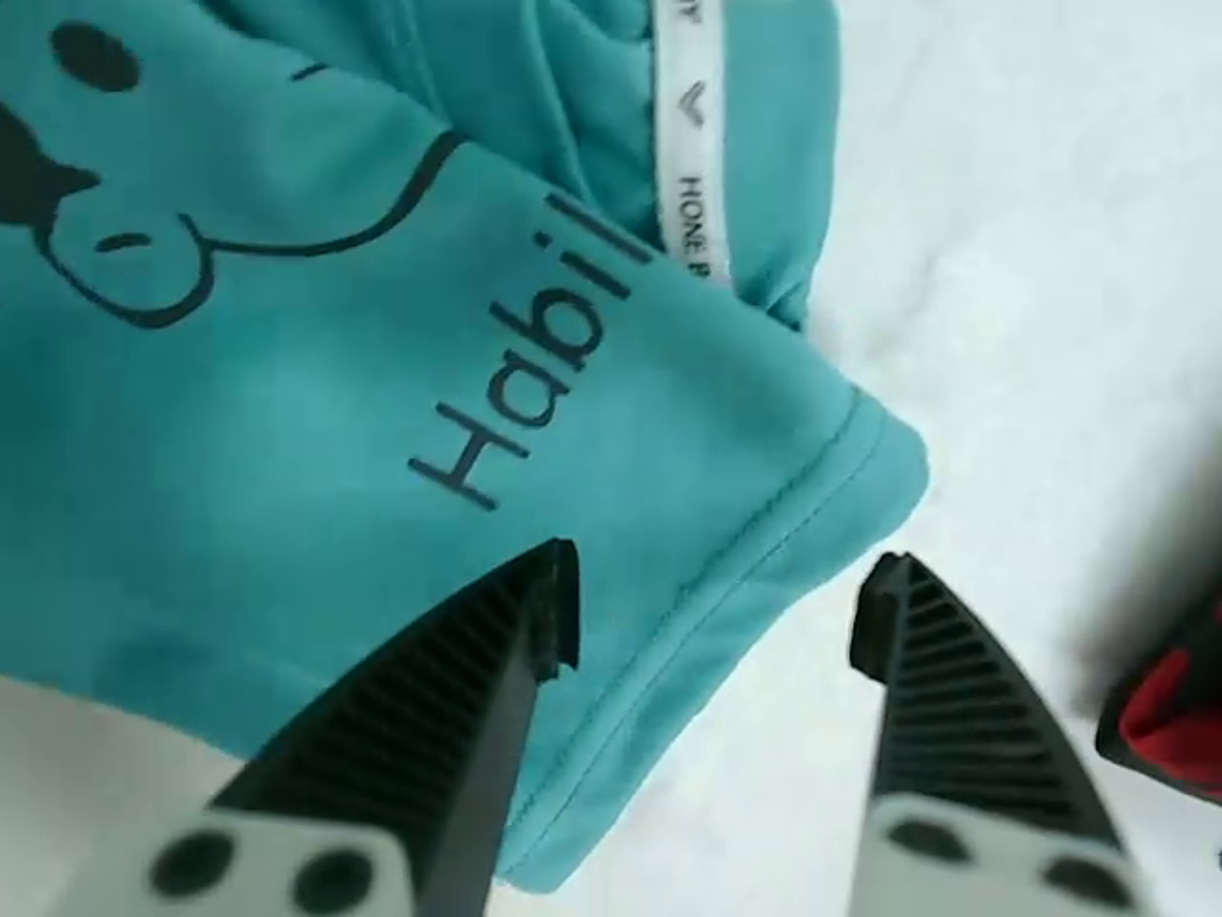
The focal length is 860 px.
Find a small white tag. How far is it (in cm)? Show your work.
Pixel: (690, 27)
Edges: (655, 144), (722, 142)
Size in the image = sqrt((722 - 655)^2 + (144 - 142)^2) = 67 px
True size ≈ 1.1 cm
Depth = focal length * true size / size in the image = 860 * 1.1 / 67 = 14.1 cm
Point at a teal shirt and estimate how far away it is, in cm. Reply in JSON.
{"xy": [329, 362], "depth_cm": 15.5}
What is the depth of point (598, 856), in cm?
22.4
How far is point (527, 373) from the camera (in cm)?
15.8
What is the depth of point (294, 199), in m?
0.147
